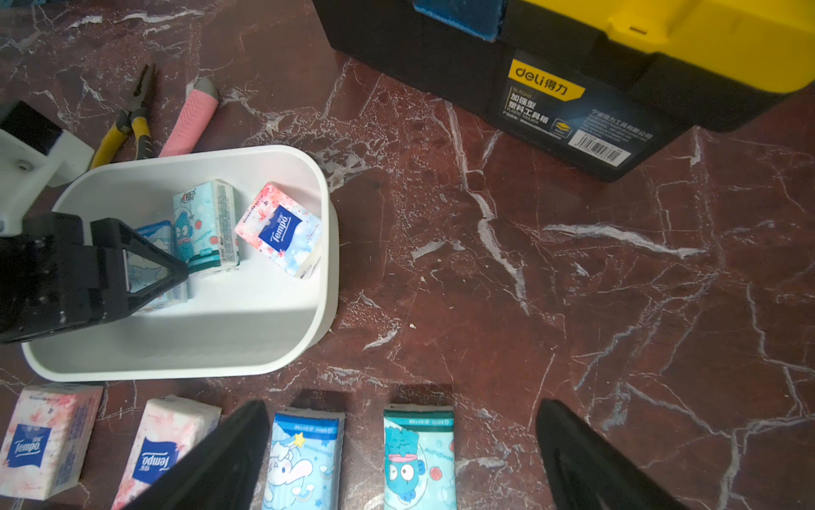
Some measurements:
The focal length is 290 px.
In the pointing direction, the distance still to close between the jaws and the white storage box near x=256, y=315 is 5.9 inches.
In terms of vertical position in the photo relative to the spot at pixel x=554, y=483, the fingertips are further up.
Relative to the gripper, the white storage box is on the left.
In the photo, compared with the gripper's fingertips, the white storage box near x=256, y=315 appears higher.
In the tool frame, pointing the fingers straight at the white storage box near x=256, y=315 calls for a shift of 5.4 inches to the left and 3.2 inches down.
